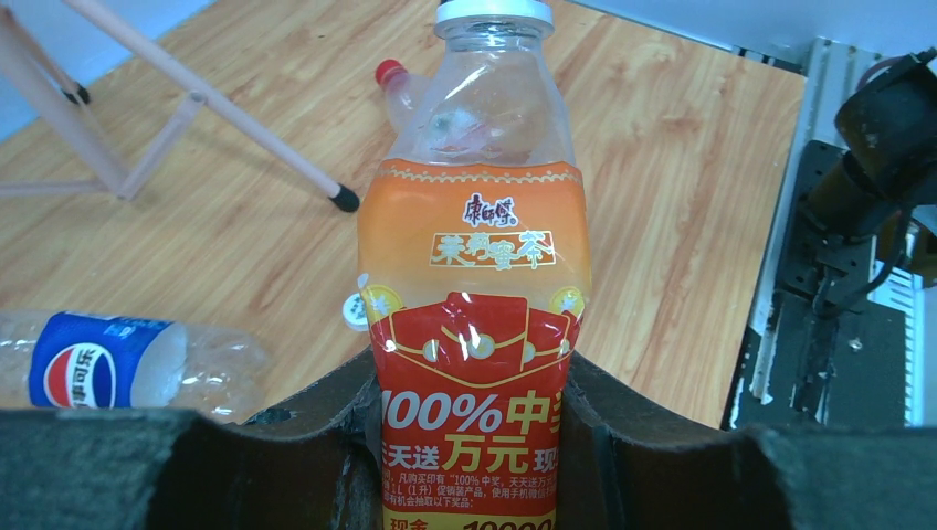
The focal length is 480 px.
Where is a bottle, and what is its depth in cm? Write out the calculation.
Location: (476, 267)
Edge pixels: (358, 264), (590, 264)
Size in pixels = 590 − 358 = 232 px
Actual size ≈ 4.5 cm
Depth = focal length × actual size ÷ size in pixels = 480 × 4.5 ÷ 232 = 9.3 cm
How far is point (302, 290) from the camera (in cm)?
39.5
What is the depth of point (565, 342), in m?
0.09
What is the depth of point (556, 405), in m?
0.09
